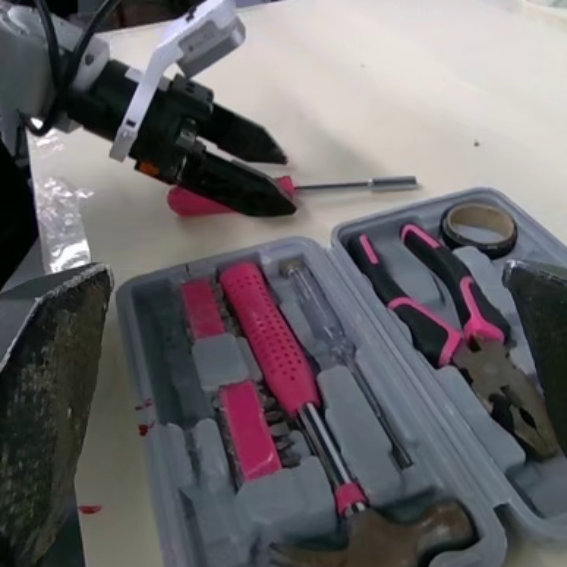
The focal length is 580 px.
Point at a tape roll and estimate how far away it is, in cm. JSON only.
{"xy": [463, 217], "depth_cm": 35.0}
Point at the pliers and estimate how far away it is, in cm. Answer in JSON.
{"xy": [476, 349], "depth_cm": 27.3}
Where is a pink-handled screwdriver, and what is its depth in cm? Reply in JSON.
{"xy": [186, 202], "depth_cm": 38.8}
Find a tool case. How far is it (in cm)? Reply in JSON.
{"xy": [219, 525], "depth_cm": 22.3}
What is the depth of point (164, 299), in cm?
32.2
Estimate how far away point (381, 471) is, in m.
0.230
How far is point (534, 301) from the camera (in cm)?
9.3
